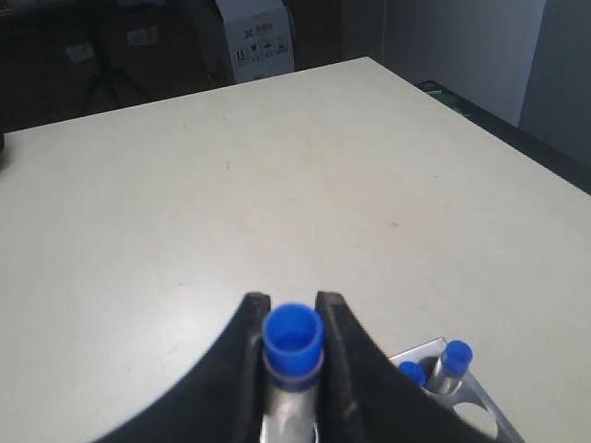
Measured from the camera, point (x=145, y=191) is 54.0 cm away.
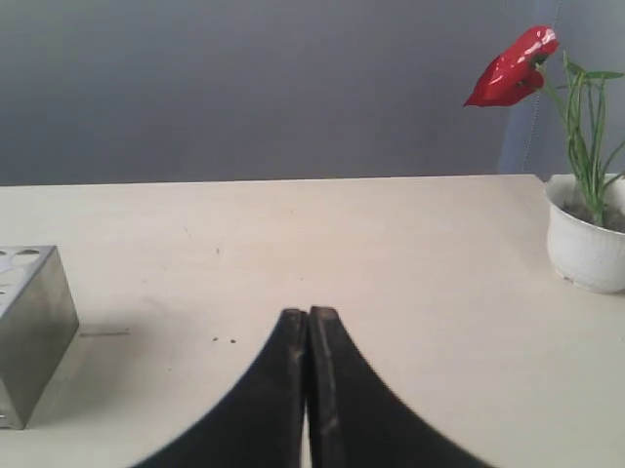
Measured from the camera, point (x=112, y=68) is 89.7 cm away.
